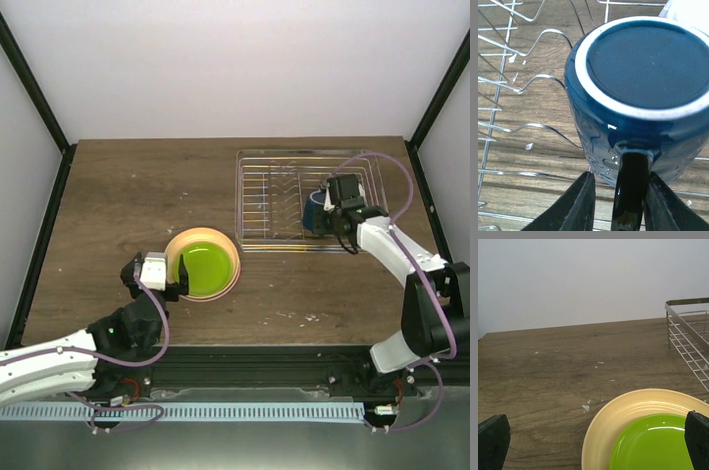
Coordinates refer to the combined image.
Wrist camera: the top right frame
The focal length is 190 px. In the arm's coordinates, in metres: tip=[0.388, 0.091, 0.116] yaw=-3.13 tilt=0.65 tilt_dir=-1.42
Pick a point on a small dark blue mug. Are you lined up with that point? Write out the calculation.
Small dark blue mug: at (650, 62)
Spot straight below the gripper: (619, 183)
Offset right in the image ≈ 0.017 m
Offset up in the image ≈ 0.056 m
Image right, in the arm's axes = (cos(yaw), sin(yaw)) = (cos(-3.13), sin(-3.13)) = (-1.000, -0.012)
Image up, in the arm's axes = (-sin(yaw), cos(yaw)) = (0.012, -1.000)
Move = offset right * image right + offset up * image up = 0.017 * (-1.000, -0.012) + 0.056 * (0.012, -1.000) = (-0.016, -0.056) m
Goal = tip + move = (0.388, 0.091) + (-0.016, -0.056) = (0.372, 0.035) m
Distance to move = sqrt((-0.016)^2 + (-0.056)^2) = 0.058 m
Lined up (within 0.02 m)? 0.058 >= 0.02, so no
